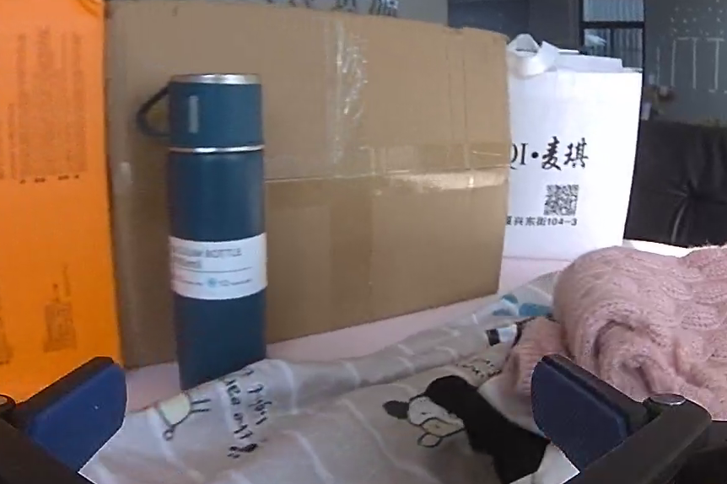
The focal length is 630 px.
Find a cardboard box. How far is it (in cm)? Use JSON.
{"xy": [371, 168], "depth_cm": 55.7}
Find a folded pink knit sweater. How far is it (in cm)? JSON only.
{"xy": [700, 312], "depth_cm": 29.2}
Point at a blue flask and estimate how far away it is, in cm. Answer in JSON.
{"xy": [216, 227], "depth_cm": 40.0}
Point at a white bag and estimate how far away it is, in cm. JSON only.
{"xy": [572, 168], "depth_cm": 75.0}
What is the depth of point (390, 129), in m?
0.562
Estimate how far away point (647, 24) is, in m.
5.412
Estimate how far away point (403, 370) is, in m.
0.429
